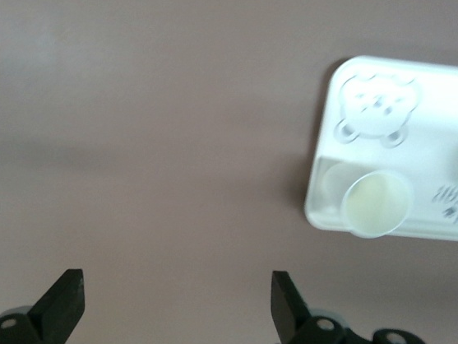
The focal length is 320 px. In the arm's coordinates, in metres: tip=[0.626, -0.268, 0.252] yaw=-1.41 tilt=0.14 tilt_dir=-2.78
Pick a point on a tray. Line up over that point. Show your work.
Tray: pixel (425, 90)
Going straight down, the gripper lands at: (183, 171)
Error right in the image: about 0.304 m
Error up in the image: about 0.098 m
Image right, in the arm's axes = (cos(yaw), sin(yaw)) = (cos(-1.41), sin(-1.41)) = (0.160, -0.987)
Image up, in the arm's axes = (-sin(yaw), cos(yaw)) = (0.987, 0.160)
Move = error right * image right + error up * image up = 0.304 * (0.160, -0.987) + 0.098 * (0.987, 0.160) = (0.145, -0.284) m
Target = tip + move = (0.626, -0.268) + (0.145, -0.284) = (0.771, -0.552) m
Distance to move = sqrt(0.145^2 + (-0.284)^2) = 0.319 m
Lined up already (within 0.02 m)? 0.319 >= 0.02, so no
